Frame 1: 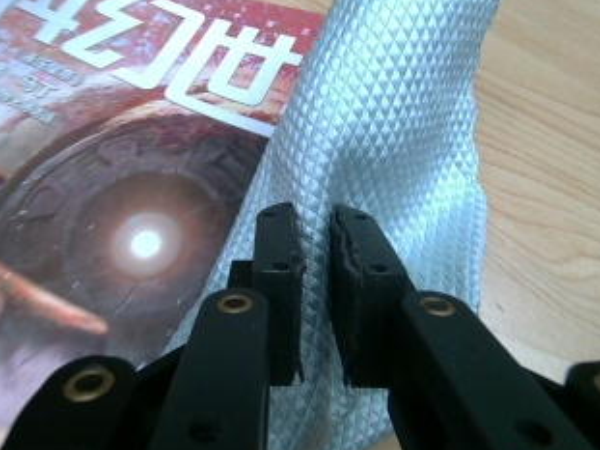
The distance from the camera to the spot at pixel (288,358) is 76mm.
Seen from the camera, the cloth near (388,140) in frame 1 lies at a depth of 102mm.
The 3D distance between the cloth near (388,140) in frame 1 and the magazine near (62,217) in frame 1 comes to 101mm.
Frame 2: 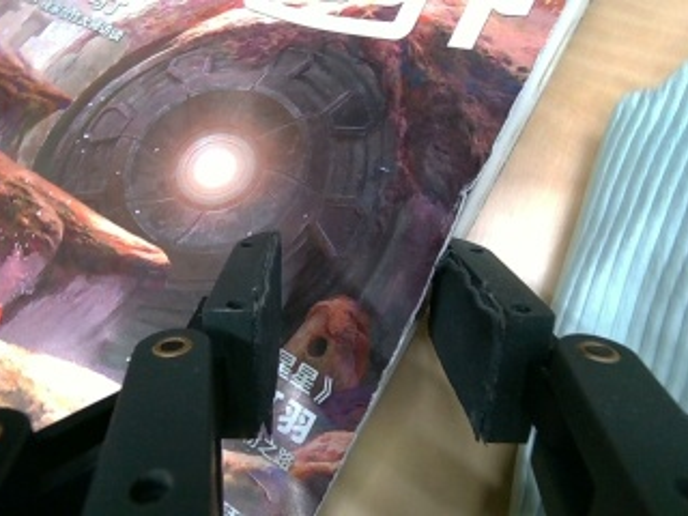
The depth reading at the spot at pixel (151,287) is 100mm.
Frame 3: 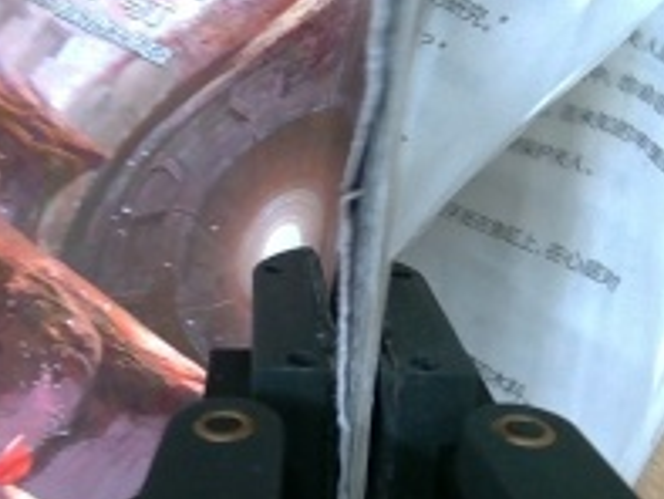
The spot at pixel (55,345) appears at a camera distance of 146mm.
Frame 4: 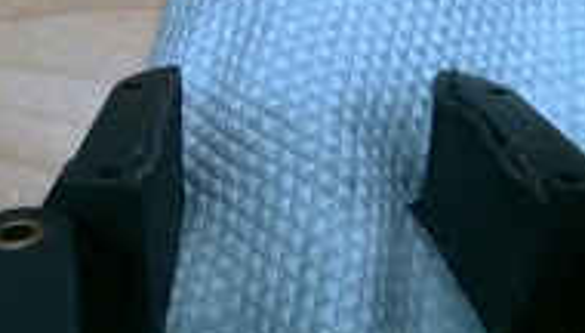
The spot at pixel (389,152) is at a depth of 95mm.
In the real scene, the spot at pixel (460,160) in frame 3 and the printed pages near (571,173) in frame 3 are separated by 25mm, point to point.
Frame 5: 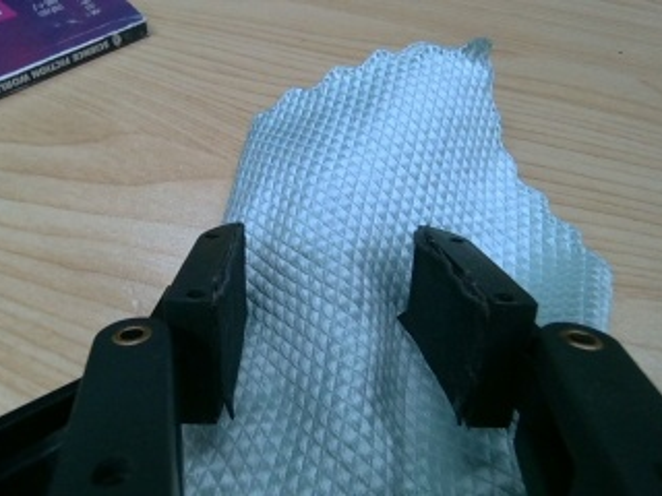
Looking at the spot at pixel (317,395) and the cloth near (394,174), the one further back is the cloth near (394,174).
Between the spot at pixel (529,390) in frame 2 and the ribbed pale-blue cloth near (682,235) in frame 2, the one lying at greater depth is the ribbed pale-blue cloth near (682,235) in frame 2.
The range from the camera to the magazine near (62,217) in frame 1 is 127mm.
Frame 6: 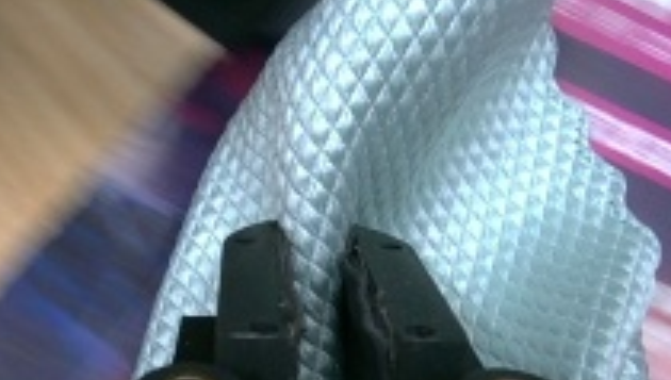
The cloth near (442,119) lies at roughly 98mm from the camera.
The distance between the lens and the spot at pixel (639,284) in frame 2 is 103mm.
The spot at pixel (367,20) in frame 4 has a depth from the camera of 99mm.
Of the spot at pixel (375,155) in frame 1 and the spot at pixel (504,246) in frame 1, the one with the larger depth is the spot at pixel (504,246) in frame 1.
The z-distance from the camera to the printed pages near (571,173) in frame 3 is 132mm.
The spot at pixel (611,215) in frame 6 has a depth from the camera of 106mm.
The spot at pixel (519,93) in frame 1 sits 174mm from the camera.
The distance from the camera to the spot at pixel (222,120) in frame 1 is 144mm.
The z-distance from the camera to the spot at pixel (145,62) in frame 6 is 139mm.
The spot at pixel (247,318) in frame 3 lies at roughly 138mm from the camera.
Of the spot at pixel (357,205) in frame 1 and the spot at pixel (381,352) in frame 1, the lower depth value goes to the spot at pixel (381,352) in frame 1.
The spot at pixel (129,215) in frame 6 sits 126mm from the camera.
